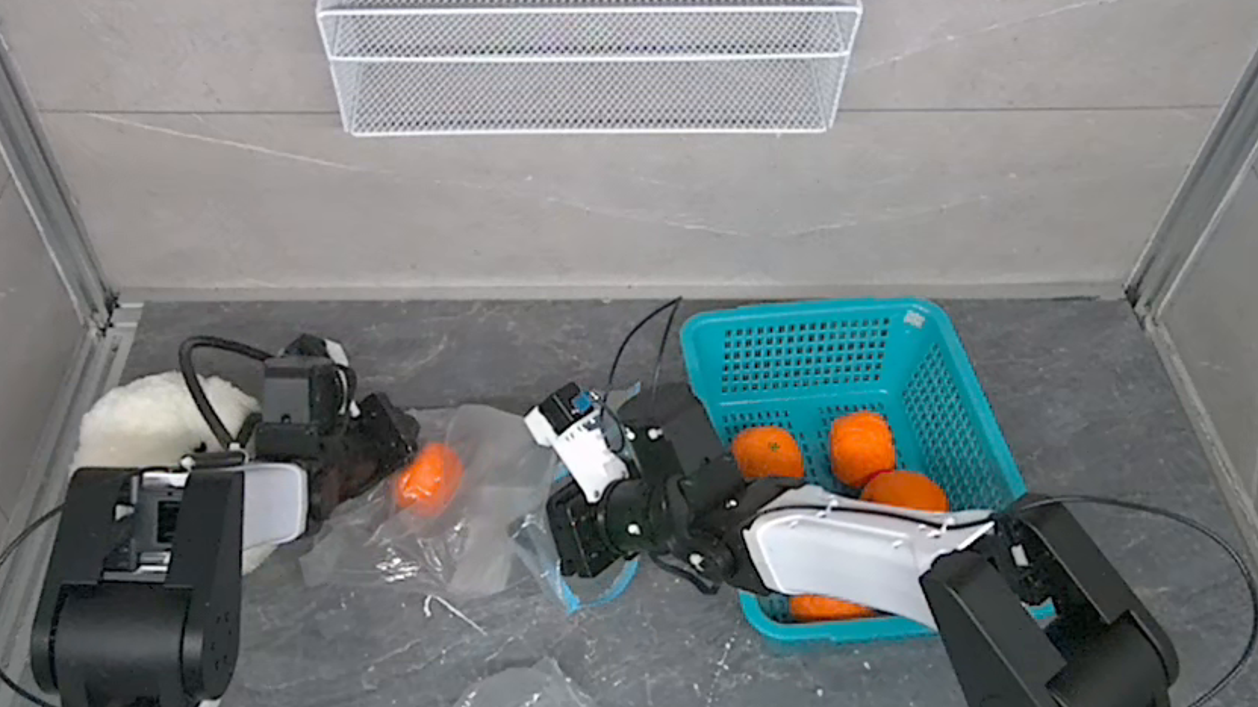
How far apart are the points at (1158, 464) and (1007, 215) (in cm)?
29.9
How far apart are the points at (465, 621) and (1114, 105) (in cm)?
79.8
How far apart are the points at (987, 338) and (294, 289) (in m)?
0.777
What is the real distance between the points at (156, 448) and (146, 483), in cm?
22.9
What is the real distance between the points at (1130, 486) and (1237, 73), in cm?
41.0
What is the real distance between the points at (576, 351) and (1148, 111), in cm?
61.6
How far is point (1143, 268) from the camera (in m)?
1.242
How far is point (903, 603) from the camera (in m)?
0.631
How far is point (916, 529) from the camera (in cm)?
63.3
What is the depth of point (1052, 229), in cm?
120.4
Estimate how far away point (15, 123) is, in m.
1.061
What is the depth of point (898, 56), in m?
1.045
